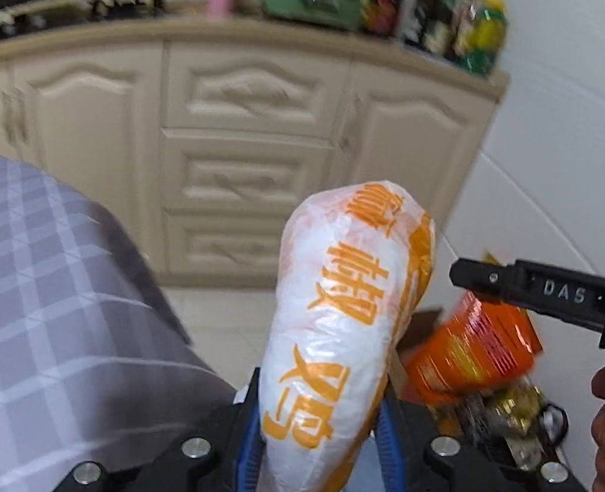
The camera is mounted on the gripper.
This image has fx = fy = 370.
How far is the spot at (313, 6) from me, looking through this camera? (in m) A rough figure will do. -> 0.75 m or so.
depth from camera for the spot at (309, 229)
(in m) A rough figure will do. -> Depth: 0.12 m.
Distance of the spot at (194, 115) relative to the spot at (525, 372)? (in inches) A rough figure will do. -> Looks like 37 in.
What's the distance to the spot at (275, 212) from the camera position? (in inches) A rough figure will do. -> 39 in.
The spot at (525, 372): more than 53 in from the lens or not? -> nope
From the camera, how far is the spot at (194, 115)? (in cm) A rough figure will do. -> Close to 78 cm.
